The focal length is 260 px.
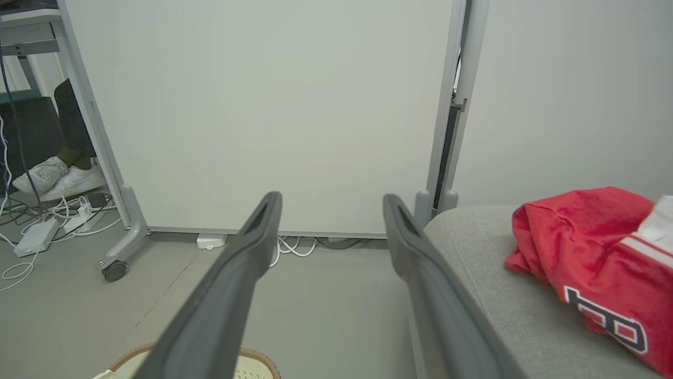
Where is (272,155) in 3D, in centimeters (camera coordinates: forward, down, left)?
(74.4, -9.6, 17.7)

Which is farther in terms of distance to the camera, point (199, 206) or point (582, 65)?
point (199, 206)

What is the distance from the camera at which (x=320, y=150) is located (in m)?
0.73

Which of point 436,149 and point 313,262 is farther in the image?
point 313,262

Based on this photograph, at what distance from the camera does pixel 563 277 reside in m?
0.22

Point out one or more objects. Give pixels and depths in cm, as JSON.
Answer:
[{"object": "red jersey", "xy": [583, 247], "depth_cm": 24.6}]

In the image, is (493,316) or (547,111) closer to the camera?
(493,316)

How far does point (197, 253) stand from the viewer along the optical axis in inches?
34.97

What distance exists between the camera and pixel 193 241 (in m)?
0.95

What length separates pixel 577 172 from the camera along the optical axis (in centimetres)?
68.9

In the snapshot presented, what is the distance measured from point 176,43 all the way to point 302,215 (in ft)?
1.88

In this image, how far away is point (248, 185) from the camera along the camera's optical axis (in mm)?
796

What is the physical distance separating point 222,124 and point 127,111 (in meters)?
0.28

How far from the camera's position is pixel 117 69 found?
0.67m

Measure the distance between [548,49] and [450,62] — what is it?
0.22 m

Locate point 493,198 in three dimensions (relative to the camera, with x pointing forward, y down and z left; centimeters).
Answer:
(74.8, 2.9, -46.9)

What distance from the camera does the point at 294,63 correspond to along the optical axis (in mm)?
632

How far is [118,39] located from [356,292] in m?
0.92
